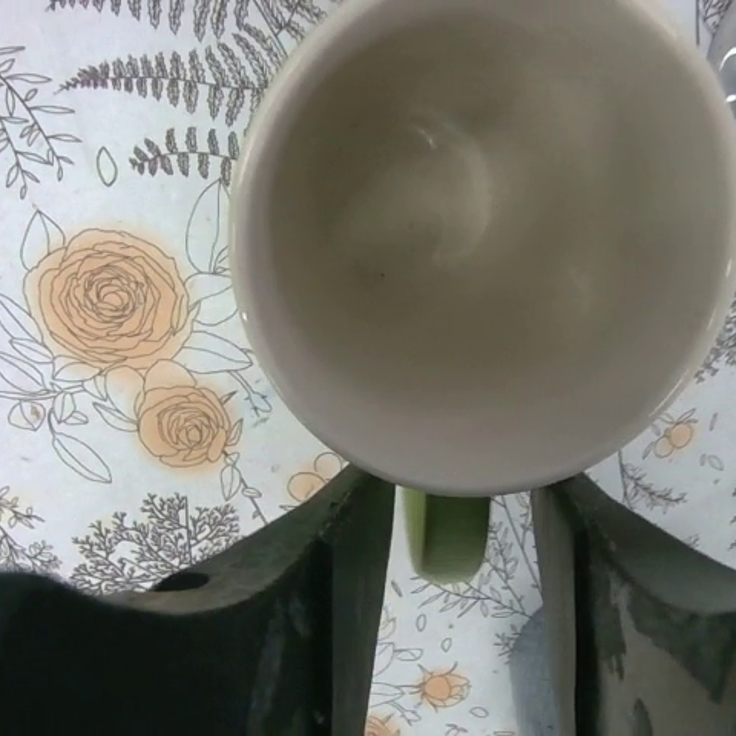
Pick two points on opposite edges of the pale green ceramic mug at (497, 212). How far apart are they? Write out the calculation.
Actual size ≈ 7.9 cm
Endpoints: (280, 396), (693, 46)
Apparent size = √((693 − 280)² + (396 − 46)²) = 541 px
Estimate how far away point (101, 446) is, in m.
0.194
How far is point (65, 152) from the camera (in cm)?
16.7
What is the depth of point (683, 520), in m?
0.261
